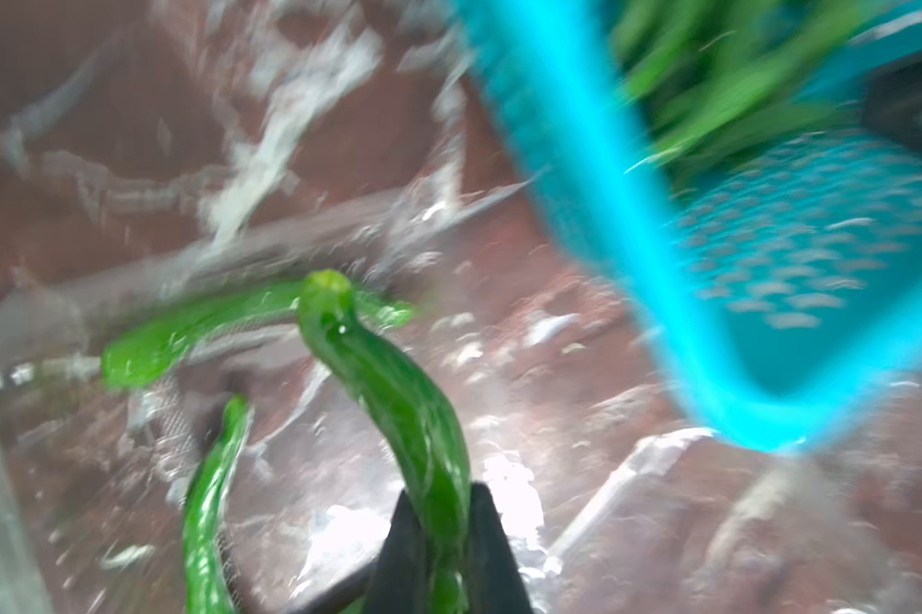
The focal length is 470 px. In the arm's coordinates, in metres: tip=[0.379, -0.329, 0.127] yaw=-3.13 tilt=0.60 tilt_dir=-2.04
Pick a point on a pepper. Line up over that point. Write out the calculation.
Pepper: pixel (155, 345)
Where the gripper would land: (371, 384)
Error right in the image ≈ -0.077 m
Error up in the image ≈ 0.020 m
Image right, in the arm's axes = (cos(yaw), sin(yaw)) = (cos(-3.13), sin(-3.13)) = (-1.000, -0.012)
Image up, in the arm's axes = (-sin(yaw), cos(yaw)) = (0.012, -1.000)
Move = error right × image right + error up × image up = -0.077 × (-1.000, -0.012) + 0.020 × (0.012, -1.000) = (0.077, -0.019) m
Target = tip + move = (0.379, -0.329) + (0.077, -0.019) = (0.456, -0.348) m
Distance to move = √(0.077² + (-0.019)²) = 0.079 m
Lined up before moving (within 0.02 m)? 0.079 ≥ 0.02, so no
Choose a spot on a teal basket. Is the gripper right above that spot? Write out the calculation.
Teal basket: pixel (823, 276)
Where the gripper would land: (371, 384)
Error right in the image ≈ 0.130 m
Error up in the image ≈ 0.041 m
Image right, in the arm's axes = (cos(yaw), sin(yaw)) = (cos(-3.13), sin(-3.13)) = (-1.000, -0.012)
Image up, in the arm's axes = (-sin(yaw), cos(yaw)) = (0.012, -1.000)
Move = error right × image right + error up × image up = 0.130 × (-1.000, -0.012) + 0.041 × (0.012, -1.000) = (-0.130, -0.043) m
Target = tip + move = (0.379, -0.329) + (-0.130, -0.043) = (0.249, -0.372) m
Distance to move = √((-0.130)² + (-0.043)²) = 0.137 m
Lined up (within 0.02 m)? 0.137 ≥ 0.02, so no
